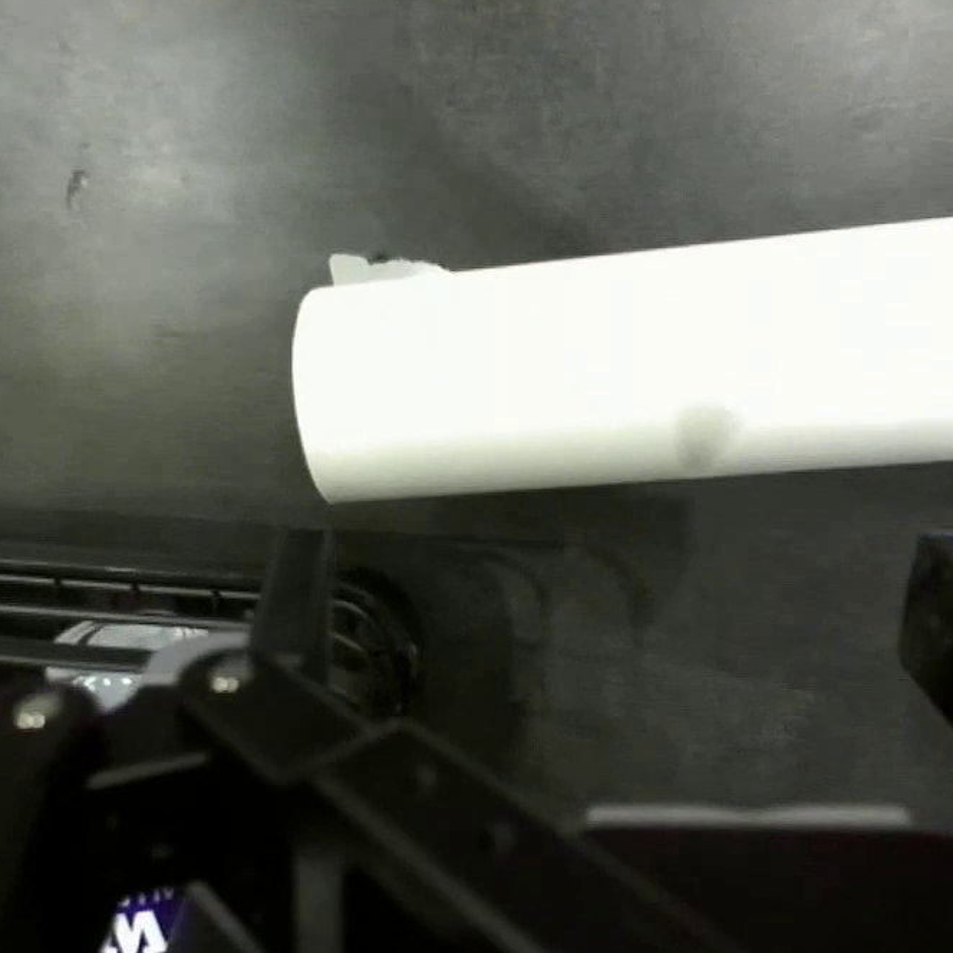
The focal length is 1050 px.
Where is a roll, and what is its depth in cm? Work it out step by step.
Position in the image: (907, 342)
Edges: (700, 245), (722, 475)
Apparent size = √((722 - 700)² + (475 - 245)²) = 231 px
True size ≈ 6.1 cm
Distance from the camera = focal length · true size / apparent size = 1050 · 6.1 / 231 = 27.7 cm
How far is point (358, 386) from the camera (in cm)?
28.2
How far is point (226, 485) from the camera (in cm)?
37.3
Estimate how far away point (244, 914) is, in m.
0.11
